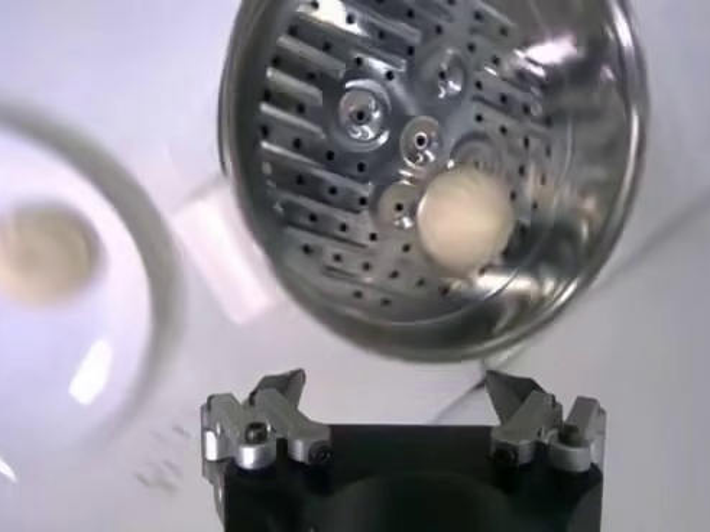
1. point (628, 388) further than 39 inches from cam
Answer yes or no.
No
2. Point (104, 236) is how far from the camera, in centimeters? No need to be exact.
Roughly 43 centimeters from the viewpoint.
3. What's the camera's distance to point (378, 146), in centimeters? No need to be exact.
Roughly 36 centimeters.
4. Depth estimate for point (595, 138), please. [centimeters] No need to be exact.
Roughly 36 centimeters from the viewpoint.
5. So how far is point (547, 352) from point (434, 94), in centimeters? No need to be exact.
~35 centimeters
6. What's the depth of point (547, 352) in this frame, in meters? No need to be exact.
That's 0.56 meters.
